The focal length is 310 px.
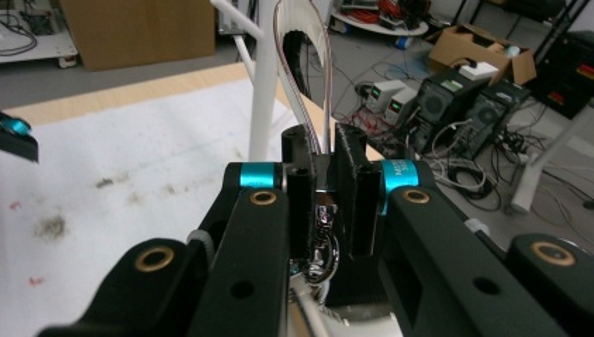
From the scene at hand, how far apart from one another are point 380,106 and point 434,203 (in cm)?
173.3

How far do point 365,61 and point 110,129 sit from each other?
2185mm

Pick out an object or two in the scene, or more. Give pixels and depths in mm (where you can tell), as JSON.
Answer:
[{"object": "post", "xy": [263, 83], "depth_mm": 267}, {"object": "strap", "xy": [318, 68]}]

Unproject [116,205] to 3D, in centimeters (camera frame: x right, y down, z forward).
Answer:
(-19.3, 3.9, 32.5)

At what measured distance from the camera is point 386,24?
8.403ft

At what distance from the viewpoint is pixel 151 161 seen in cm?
37.7

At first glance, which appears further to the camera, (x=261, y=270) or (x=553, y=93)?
(x=553, y=93)

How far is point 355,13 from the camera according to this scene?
8.710 feet

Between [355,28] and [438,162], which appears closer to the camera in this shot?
[438,162]

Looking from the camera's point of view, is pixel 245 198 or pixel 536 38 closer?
pixel 245 198

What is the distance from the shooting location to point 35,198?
0.317 m

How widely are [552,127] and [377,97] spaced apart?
118.4 cm

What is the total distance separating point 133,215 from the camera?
0.319 metres

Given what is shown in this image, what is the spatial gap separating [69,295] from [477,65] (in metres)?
1.787

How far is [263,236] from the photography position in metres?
0.062

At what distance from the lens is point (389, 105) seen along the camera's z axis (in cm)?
166.1

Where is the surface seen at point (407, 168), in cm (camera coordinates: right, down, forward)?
(3.3, 0.0, 9.0)

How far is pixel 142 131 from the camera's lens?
1.361ft
